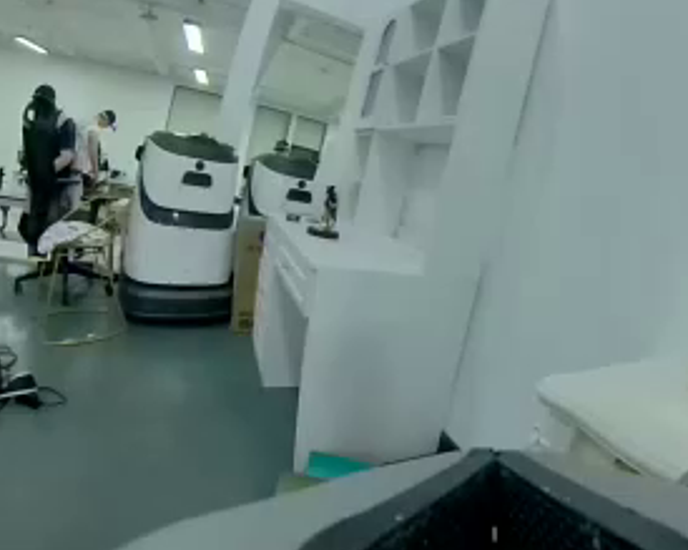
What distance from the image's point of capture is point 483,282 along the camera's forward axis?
4.219 feet

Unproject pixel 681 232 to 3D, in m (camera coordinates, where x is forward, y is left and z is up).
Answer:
(0.613, -0.737, 0.097)

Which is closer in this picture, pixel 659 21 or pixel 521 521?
pixel 521 521

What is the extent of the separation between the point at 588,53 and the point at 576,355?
0.942 meters

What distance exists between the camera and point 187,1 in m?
3.435

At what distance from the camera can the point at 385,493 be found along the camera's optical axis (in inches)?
3.33

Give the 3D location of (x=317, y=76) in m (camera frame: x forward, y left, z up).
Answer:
(4.437, 0.427, 2.374)

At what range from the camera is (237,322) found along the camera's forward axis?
2401mm

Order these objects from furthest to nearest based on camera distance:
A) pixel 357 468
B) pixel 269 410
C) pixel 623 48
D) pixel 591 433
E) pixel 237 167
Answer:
1. pixel 237 167
2. pixel 269 410
3. pixel 357 468
4. pixel 623 48
5. pixel 591 433

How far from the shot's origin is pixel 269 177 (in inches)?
99.37

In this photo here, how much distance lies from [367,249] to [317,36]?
10.854 feet

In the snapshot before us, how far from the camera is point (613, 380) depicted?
1.707 ft

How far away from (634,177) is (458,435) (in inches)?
44.34

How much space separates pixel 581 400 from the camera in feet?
1.475

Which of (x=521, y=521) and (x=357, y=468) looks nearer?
(x=521, y=521)

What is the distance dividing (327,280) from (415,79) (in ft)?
3.625

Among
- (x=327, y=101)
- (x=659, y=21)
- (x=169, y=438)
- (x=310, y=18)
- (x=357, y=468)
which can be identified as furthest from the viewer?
(x=327, y=101)

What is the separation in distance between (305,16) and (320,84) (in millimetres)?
1325

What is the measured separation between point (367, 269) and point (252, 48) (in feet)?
8.844

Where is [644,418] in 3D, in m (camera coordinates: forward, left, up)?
(0.399, -0.403, -0.214)

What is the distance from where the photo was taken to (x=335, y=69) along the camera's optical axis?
4348mm

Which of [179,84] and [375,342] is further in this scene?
[179,84]

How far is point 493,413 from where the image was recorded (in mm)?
1190
